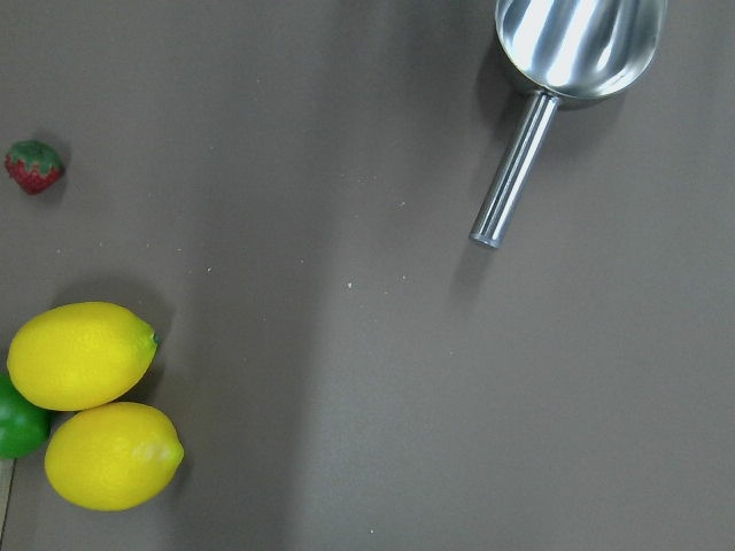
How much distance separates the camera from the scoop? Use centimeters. 32.4 centimetres
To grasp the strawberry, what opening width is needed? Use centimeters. 3.1 centimetres
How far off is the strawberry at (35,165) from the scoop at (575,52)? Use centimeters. 34.6 centimetres
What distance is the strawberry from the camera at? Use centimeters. 33.7 centimetres
